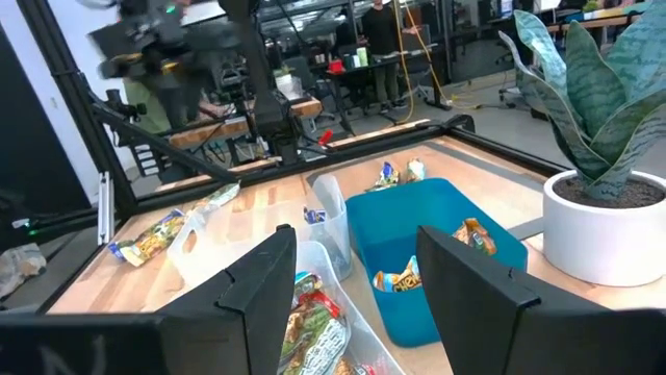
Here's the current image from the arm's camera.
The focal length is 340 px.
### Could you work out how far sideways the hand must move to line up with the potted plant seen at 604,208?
Right 0.211m.

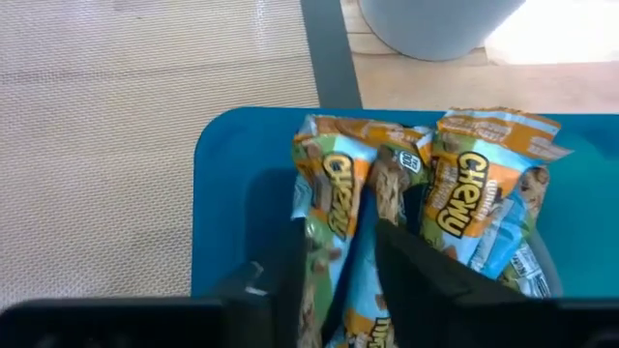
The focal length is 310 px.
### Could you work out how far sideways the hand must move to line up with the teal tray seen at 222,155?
Left 0.042m.

